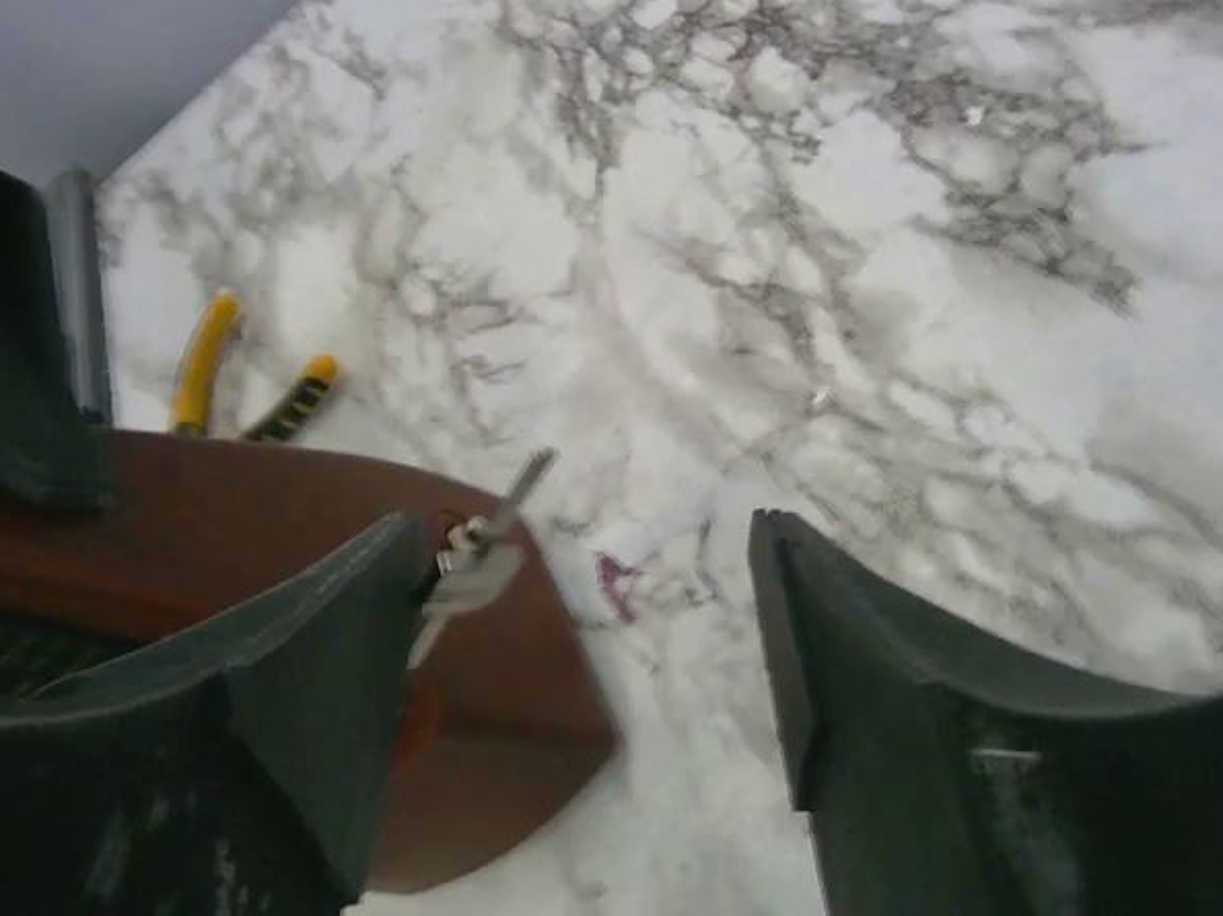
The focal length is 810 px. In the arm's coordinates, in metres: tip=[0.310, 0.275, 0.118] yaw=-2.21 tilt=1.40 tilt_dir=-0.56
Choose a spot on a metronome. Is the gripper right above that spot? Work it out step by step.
Metronome: pixel (231, 587)
Spot straight below the gripper: (764, 656)
Gap right in the image ≈ -0.080 m
Gap up in the image ≈ -0.002 m
Image right, in the arm's axes = (cos(yaw), sin(yaw)) = (cos(-2.21), sin(-2.21)) = (-0.597, -0.803)
Image up, in the arm's axes = (-sin(yaw), cos(yaw)) = (0.803, -0.597)
Move = gap right * image right + gap up * image up = -0.080 * (-0.597, -0.803) + (-0.002) * (0.803, -0.597) = (0.046, 0.065) m
Target = tip + move = (0.310, 0.275) + (0.046, 0.065) = (0.356, 0.340) m
Length of the move = sqrt(0.046^2 + 0.065^2) = 0.080 m
Lined up (within 0.02 m)? 0.080 >= 0.02, so no
